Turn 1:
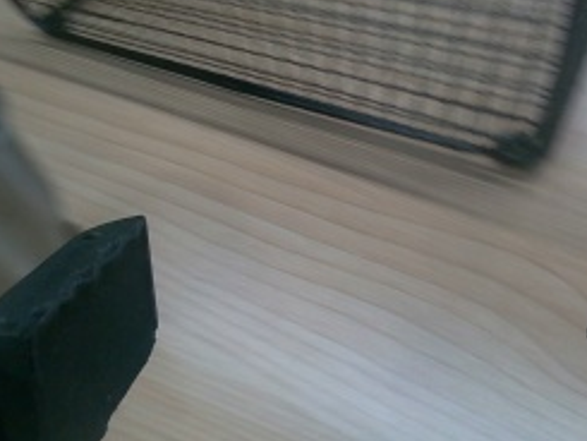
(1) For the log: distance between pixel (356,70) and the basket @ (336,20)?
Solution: 50 millimetres
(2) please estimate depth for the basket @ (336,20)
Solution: 300 millimetres
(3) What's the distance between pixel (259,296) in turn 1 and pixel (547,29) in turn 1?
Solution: 205 millimetres
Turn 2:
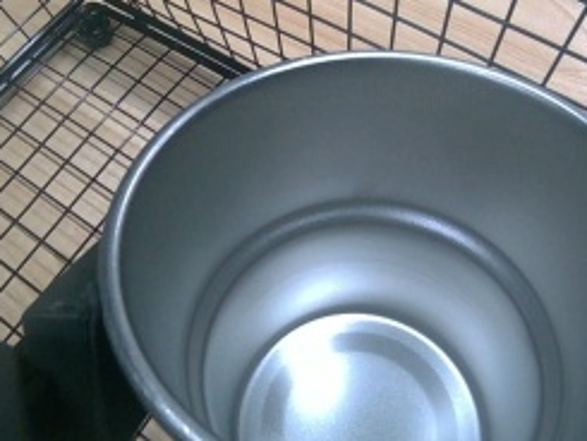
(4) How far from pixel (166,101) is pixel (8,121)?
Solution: 59 millimetres
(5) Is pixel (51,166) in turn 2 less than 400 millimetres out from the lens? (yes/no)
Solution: yes
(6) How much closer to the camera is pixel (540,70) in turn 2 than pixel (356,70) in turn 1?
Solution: 79 millimetres
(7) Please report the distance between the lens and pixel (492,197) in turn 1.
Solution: 205 millimetres
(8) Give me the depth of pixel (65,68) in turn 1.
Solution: 317 millimetres
